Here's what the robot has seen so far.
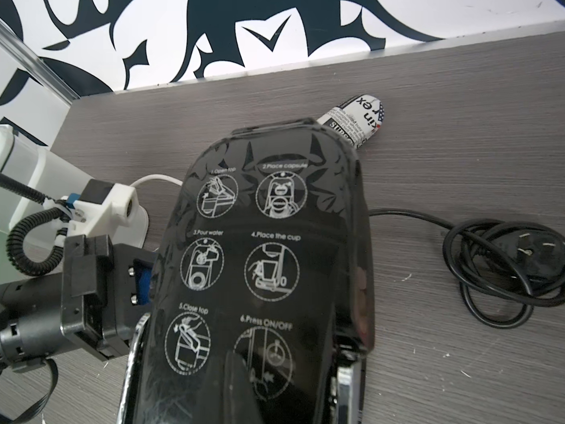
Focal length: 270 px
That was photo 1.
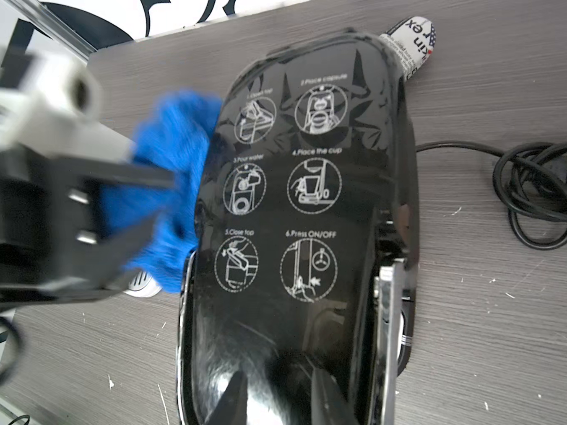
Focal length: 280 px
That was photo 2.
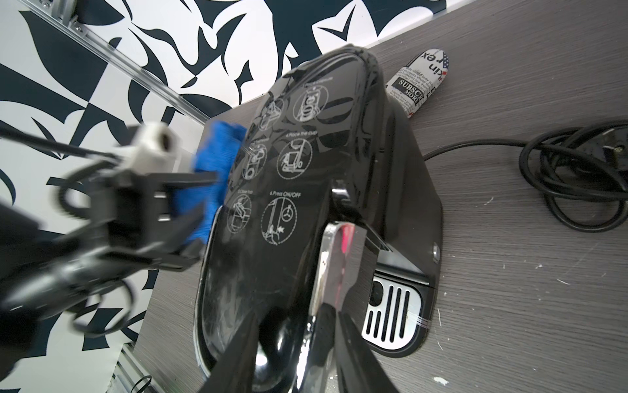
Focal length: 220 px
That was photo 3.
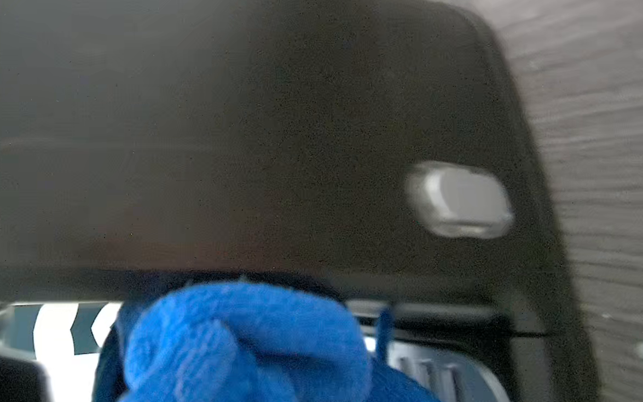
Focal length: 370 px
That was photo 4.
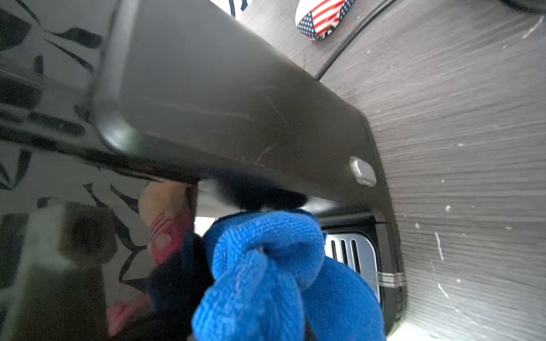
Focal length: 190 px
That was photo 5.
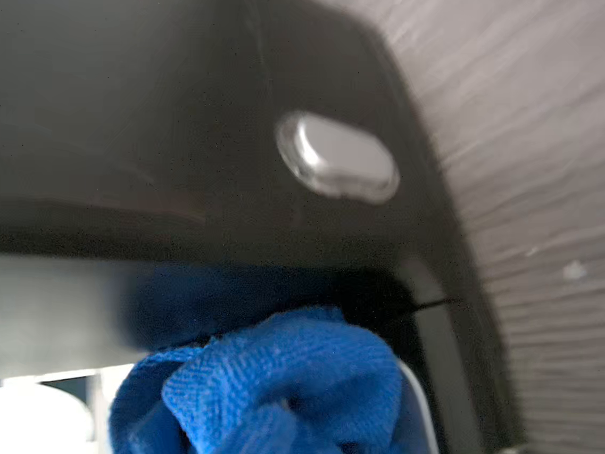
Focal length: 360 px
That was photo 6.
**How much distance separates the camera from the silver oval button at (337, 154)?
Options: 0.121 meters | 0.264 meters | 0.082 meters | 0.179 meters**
0.082 meters

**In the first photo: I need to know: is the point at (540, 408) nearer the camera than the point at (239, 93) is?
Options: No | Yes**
Yes

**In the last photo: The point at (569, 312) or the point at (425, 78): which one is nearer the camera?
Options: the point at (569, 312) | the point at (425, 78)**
the point at (569, 312)

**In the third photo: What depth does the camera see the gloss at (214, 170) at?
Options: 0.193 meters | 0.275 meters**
0.193 meters

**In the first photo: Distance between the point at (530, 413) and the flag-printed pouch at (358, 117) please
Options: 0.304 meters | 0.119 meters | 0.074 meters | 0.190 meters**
0.304 meters

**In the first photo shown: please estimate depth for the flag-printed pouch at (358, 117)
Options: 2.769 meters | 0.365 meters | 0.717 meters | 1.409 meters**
0.365 meters

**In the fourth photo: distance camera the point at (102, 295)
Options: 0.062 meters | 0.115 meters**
0.062 meters

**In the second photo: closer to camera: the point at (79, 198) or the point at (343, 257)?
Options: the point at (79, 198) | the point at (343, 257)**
the point at (343, 257)

